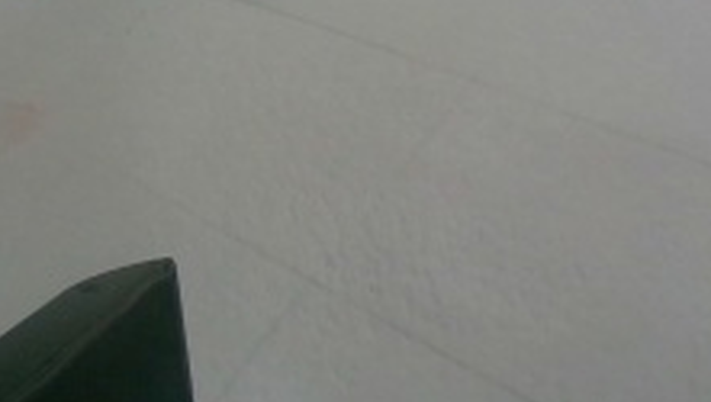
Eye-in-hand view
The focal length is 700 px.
What's the distance to the surface at <397, 336> from the camera position?
[a] 19.9 cm
[b] 34.9 cm

a

What's the distance to the surface at <554, 323> from the camera position?
[a] 18.8 cm
[b] 29.7 cm

a

What's the distance to the surface at <371, 207> from the camera position?
[a] 37.4 cm
[b] 61.3 cm
[c] 22.8 cm

c

What's the distance to the surface at <278, 294> from the camera position?
[a] 21.8 cm
[b] 6.4 cm
[c] 11.8 cm
[d] 3.4 cm

a

What's the distance to the surface at <545, 139> from the camera position?
[a] 22.5 cm
[b] 10.7 cm
[c] 5.1 cm
[d] 47.3 cm

a

What's the distance to the surface at <17, 33> from the camera position?
[a] 22.9 cm
[b] 33.5 cm

b

how far away is the surface at <233, 223> from the camera in this shot
[a] 48.3 cm
[b] 23.9 cm
[c] 5.9 cm
[d] 11.9 cm

b

How far do you reckon the surface at <554, 323> is from the surface at <545, 139>?
[a] 4.2 cm
[b] 2.7 cm
[c] 1.7 cm
[d] 6.6 cm

d

